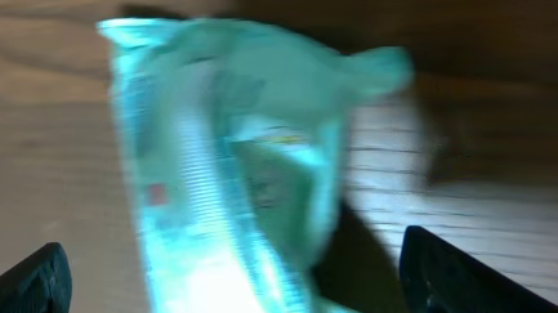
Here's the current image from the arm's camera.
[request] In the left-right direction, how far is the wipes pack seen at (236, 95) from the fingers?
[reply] right 0.3 cm
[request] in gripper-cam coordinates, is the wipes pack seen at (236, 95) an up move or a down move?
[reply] up
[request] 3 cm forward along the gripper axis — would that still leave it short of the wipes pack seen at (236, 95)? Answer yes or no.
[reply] no
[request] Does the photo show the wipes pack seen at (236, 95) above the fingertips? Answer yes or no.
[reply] yes
